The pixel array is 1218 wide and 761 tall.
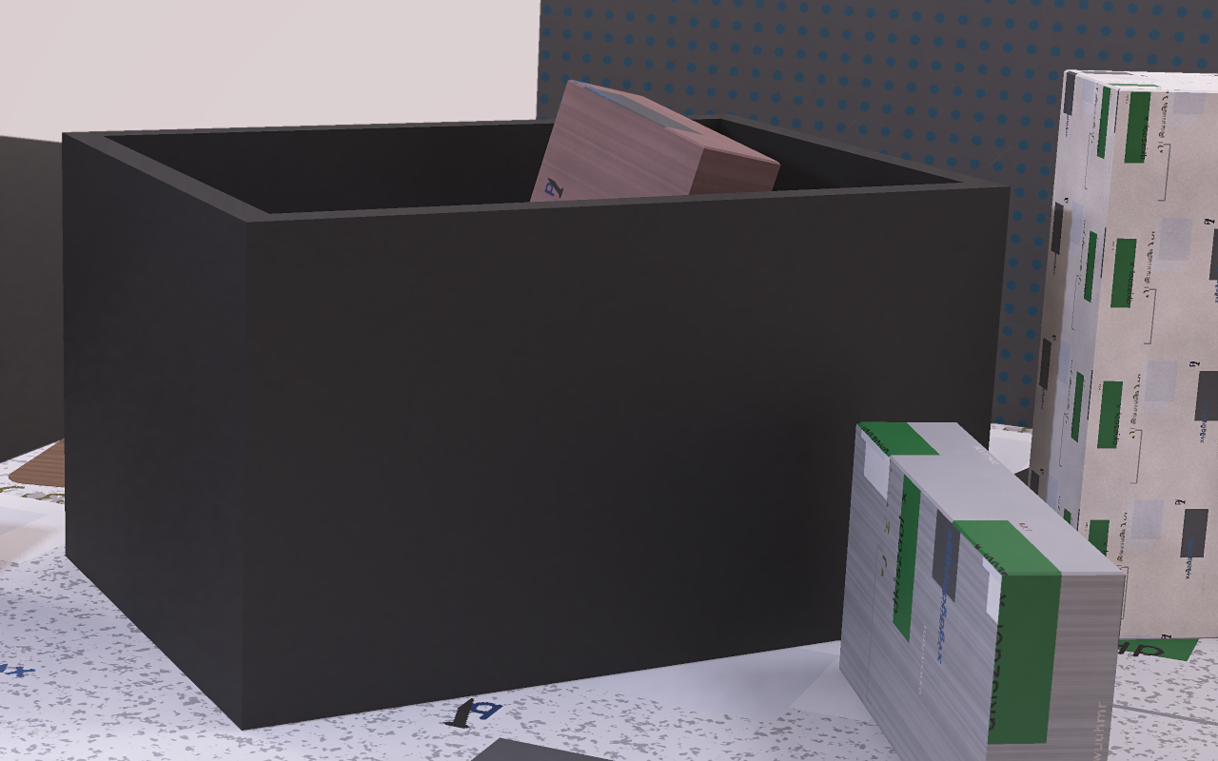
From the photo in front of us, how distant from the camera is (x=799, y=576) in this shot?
2.953 ft

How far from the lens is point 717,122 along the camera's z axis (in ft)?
3.474

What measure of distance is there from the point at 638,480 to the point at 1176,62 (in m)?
0.728

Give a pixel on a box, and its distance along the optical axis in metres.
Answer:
(972,606), 0.727 metres

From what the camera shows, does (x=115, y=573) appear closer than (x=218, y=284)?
No

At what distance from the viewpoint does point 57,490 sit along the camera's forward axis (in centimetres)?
106.1

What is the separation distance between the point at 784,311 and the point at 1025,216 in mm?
683

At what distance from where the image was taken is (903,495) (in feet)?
2.632

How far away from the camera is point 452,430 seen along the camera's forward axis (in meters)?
0.816

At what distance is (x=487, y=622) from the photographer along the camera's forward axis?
33.05 inches

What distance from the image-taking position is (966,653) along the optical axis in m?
0.733

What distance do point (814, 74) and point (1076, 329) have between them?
0.659 metres

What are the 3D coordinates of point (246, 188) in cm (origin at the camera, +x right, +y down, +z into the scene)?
(-14.3, -7.6, 96.1)

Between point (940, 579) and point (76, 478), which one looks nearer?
point (940, 579)

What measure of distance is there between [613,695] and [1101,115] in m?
0.278

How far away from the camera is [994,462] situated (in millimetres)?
817

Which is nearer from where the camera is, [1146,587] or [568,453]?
[568,453]

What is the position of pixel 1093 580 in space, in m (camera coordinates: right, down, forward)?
(0.140, 0.058, 0.704)
